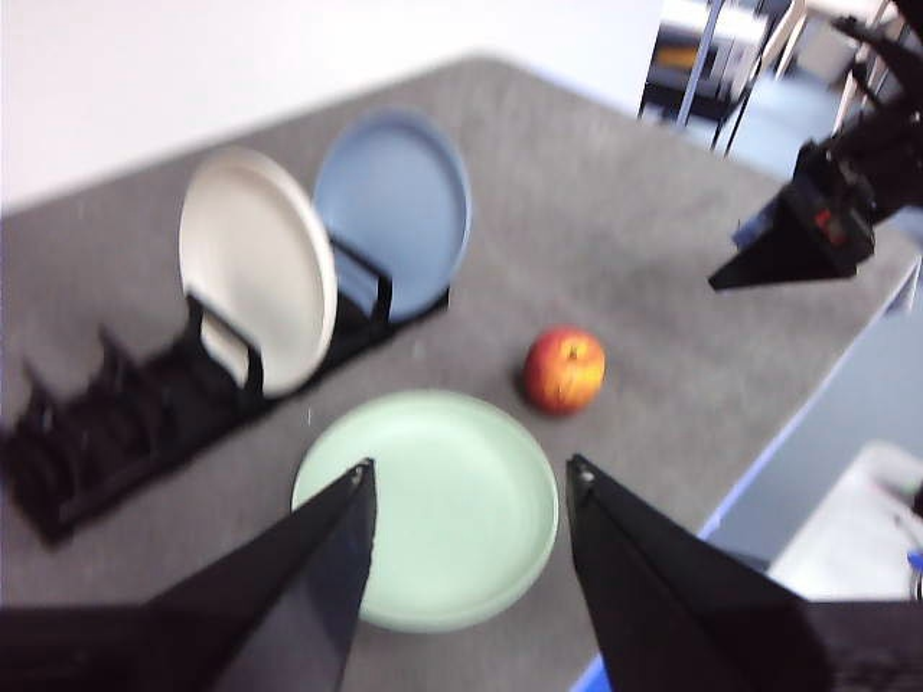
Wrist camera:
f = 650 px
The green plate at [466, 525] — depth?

50.4 centimetres

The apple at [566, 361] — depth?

55.5 centimetres

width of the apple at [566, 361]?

6.6 centimetres

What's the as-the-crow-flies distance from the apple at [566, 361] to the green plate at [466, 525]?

15.9 centimetres

